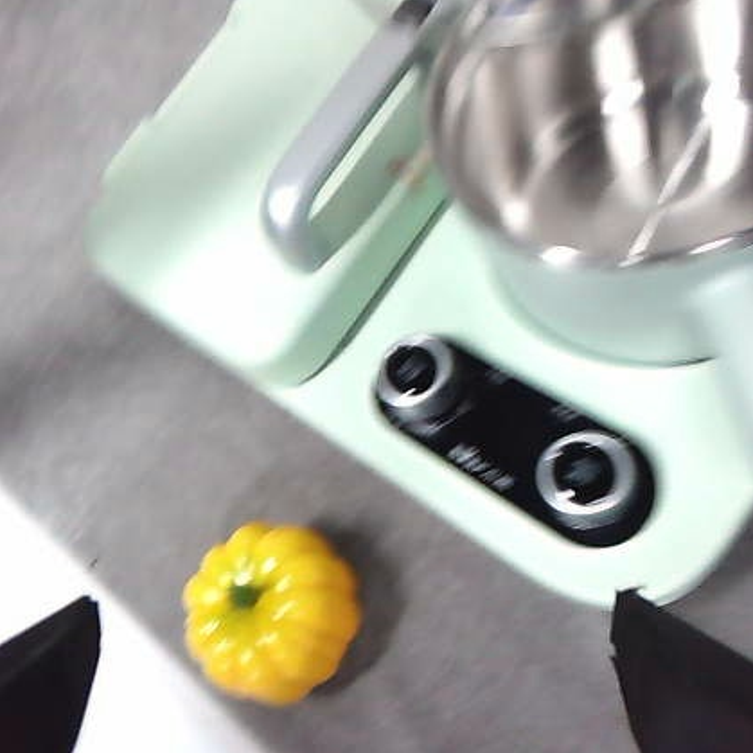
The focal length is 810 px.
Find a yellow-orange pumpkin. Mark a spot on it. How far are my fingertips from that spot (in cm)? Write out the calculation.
Where the fingertips would meet: at (362, 619), depth ≈ 12.3 cm
Yellow-orange pumpkin: at (272, 610), depth ≈ 35.7 cm
Ahead = object depth − fingertip depth = 35.7 − 12.3 = 23.4 cm
Right of the fingertips ≈ -3.8 cm
Down from the fingertips ≈ 5.2 cm
Straight-line distance = √(ahead² + right² + down²) = √(23.4² + (-3.8)² + 5.2²) = 24.3 cm
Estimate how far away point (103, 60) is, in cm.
62.4
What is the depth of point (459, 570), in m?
0.39
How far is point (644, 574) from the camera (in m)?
0.30
